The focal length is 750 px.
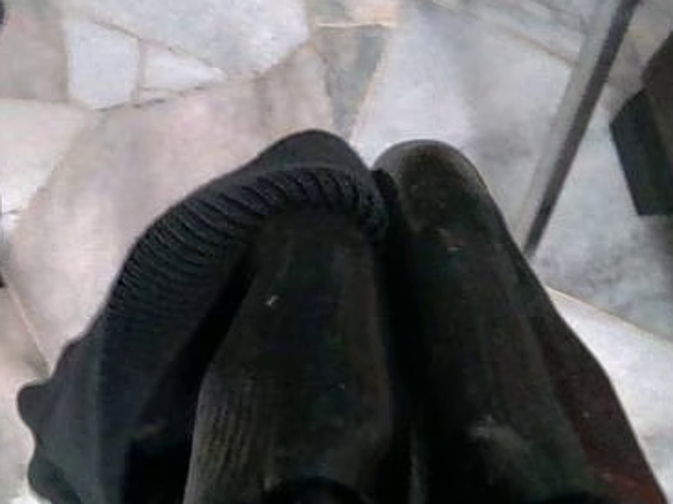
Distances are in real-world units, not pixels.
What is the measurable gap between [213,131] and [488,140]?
321mm

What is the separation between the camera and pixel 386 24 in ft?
2.91

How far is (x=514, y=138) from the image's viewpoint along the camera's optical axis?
891 mm

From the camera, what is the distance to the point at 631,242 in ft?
2.94

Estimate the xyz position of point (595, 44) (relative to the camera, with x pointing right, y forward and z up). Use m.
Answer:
(0.208, 0.620, 0.168)

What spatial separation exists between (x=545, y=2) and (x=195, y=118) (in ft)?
1.61

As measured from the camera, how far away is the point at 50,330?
2.186 ft

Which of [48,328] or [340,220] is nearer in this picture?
[340,220]

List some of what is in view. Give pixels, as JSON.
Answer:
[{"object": "dark knit cloth", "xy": [112, 429]}]

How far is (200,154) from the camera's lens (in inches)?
30.27

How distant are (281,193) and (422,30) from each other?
875mm

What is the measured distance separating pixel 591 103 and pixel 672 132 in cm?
22.8

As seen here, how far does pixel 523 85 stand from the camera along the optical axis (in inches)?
36.23

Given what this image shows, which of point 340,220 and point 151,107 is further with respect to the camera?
point 151,107

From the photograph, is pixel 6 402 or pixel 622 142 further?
pixel 622 142

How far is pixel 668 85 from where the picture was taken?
82.0 cm

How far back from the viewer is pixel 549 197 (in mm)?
716

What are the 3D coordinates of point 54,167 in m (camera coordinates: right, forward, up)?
(-0.282, 0.717, 0.085)
